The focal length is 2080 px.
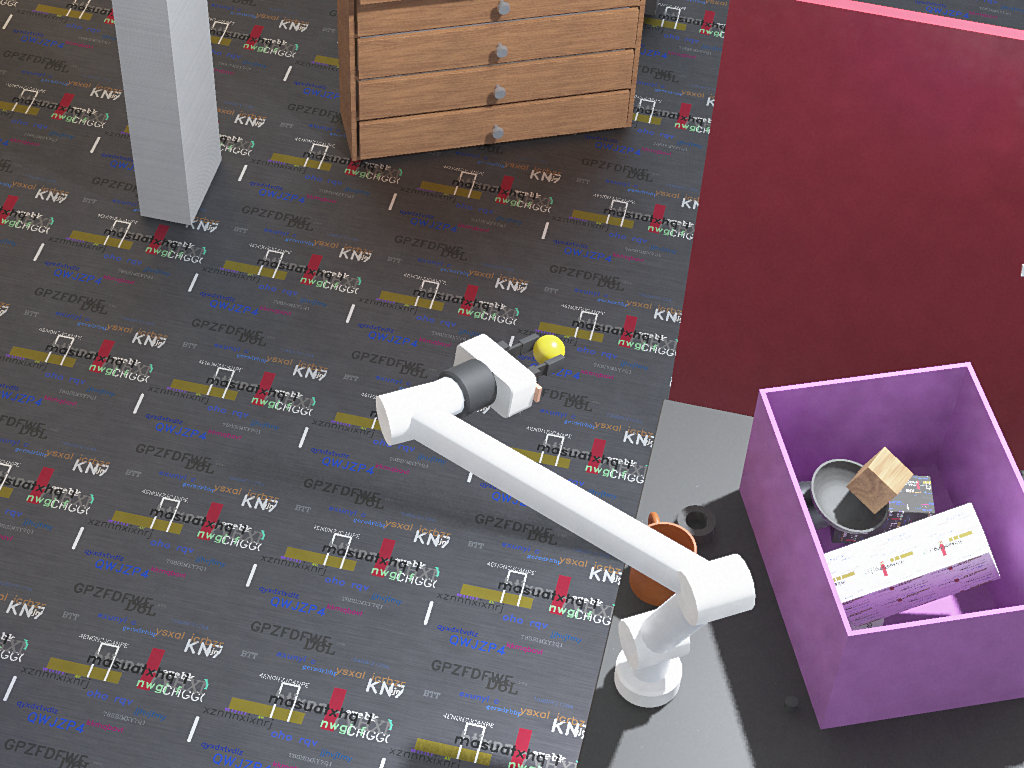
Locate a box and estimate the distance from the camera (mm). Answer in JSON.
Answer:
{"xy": [912, 565], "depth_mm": 2611}

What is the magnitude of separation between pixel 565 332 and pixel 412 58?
2.208 ft

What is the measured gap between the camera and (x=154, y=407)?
13.526 feet

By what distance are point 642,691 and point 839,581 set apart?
0.965 ft

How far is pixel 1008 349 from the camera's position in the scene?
3272 mm

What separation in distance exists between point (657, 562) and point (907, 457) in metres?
0.695

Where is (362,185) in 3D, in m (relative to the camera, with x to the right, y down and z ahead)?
(-0.328, -0.435, 4.552)

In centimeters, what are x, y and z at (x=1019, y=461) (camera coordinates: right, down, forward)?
(84.6, 12.9, 346.2)

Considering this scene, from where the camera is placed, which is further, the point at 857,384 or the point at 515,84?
the point at 515,84

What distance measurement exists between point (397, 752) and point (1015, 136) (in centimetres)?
152.1

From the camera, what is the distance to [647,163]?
15.203 feet

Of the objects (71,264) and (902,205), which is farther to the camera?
(71,264)

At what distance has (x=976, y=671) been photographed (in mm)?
2674

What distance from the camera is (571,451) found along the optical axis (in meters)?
4.094

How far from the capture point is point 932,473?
117.67 inches

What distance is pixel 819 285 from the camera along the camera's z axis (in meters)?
3.260

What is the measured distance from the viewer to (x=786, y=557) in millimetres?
2765

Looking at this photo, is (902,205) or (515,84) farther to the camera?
(515,84)
